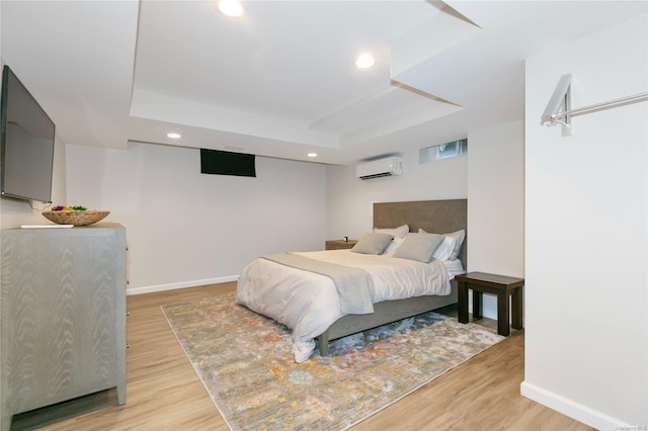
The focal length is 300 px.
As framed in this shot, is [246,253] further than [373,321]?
Yes

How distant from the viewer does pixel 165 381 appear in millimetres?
2215

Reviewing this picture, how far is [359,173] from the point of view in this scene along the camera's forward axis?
543 cm

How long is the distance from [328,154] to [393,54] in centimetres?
284

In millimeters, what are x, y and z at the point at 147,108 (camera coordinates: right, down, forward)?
(-1860, -1124, 3154)

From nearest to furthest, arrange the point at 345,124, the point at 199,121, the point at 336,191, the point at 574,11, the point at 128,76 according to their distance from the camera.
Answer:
1. the point at 574,11
2. the point at 128,76
3. the point at 199,121
4. the point at 345,124
5. the point at 336,191

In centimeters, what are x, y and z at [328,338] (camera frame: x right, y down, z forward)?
(4, 108, 264)

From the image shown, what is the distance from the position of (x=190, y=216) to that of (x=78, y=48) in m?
3.56

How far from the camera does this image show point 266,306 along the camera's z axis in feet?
10.8

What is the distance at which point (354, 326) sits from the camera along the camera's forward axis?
2820 millimetres

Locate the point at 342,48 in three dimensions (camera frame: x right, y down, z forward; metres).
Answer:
(0.14, -1.28, 2.28)

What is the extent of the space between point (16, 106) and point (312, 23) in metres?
1.98

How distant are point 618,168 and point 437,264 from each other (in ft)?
7.09

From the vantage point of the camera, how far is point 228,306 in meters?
3.99

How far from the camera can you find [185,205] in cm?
507

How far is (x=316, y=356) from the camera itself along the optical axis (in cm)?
258

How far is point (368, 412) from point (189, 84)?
315cm

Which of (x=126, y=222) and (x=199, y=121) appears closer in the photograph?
(x=199, y=121)

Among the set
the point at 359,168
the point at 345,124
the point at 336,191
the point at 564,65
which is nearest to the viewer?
the point at 564,65

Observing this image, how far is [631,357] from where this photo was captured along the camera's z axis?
1586 millimetres

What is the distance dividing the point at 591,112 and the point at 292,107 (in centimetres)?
277

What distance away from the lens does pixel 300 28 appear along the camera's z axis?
2.04 metres

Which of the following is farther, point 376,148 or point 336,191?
point 336,191
